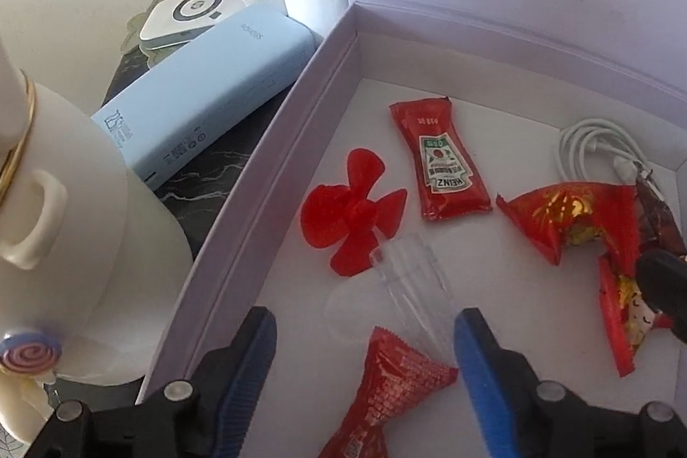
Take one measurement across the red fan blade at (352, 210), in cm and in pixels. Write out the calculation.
Real span ≈ 3.3 cm
Opposite edges: (326, 184), (380, 238)
Span in the image = sqrt((380 - 326)^2 + (238 - 184)^2) = 76 px
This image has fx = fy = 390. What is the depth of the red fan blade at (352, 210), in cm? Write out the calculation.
Distance = focal length * real span / span in the image = 390 * 3.3 / 76 = 16.9 cm
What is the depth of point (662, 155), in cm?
18.7
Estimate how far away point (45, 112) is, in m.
0.080
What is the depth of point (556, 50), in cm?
16.7
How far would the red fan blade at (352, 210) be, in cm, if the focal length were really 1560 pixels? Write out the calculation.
Distance = focal length * real span / span in the image = 1560 * 3.3 / 76 = 67.7 cm
